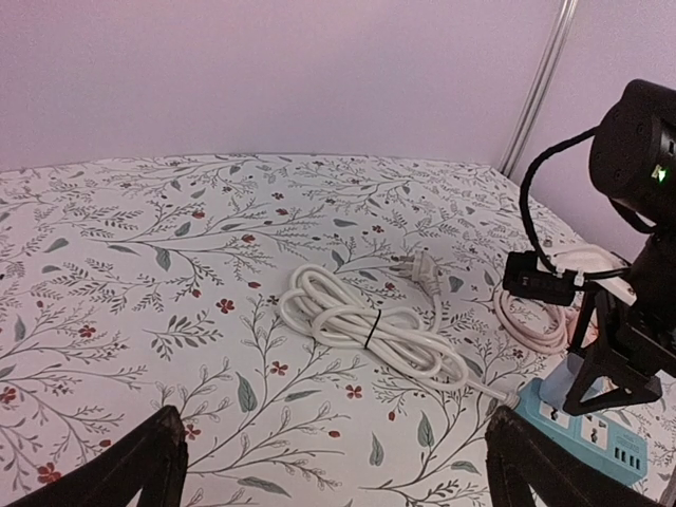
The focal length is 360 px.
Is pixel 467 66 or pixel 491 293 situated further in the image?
pixel 467 66

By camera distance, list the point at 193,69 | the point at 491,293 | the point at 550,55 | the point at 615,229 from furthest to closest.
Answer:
1. the point at 550,55
2. the point at 615,229
3. the point at 193,69
4. the point at 491,293

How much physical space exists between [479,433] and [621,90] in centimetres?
76.1

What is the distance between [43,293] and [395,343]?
13.06 inches

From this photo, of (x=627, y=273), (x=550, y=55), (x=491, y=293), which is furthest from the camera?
(x=550, y=55)

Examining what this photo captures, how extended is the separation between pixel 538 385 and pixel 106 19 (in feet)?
2.147

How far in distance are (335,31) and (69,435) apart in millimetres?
601

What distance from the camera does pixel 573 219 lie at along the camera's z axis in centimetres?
71.4

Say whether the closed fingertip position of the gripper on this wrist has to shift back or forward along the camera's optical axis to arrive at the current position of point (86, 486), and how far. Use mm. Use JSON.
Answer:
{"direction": "back", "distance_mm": 43}

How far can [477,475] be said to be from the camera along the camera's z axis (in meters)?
0.225

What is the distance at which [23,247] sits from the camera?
29.5cm

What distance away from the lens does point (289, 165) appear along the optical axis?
1.885ft

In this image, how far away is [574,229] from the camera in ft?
2.348

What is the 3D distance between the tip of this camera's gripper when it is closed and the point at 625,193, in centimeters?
17.0

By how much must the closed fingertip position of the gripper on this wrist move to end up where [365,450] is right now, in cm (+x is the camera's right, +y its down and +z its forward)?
(2.2, 9.3, 13.9)

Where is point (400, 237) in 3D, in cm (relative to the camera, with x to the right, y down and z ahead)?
(8.8, -1.4, 47.1)

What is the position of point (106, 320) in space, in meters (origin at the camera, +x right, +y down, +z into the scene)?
(-0.197, 0.062, 0.263)

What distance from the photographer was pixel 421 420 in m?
0.260

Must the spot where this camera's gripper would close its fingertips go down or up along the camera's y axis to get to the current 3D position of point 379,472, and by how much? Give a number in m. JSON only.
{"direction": "down", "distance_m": 0.106}

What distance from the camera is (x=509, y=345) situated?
0.347 metres

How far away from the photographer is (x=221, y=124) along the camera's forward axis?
0.527 metres

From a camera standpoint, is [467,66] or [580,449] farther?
[467,66]

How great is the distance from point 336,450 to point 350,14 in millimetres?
578

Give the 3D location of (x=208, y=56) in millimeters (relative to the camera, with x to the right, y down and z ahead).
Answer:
(-183, -278, 451)

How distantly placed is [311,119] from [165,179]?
264 millimetres

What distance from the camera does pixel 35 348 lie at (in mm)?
218
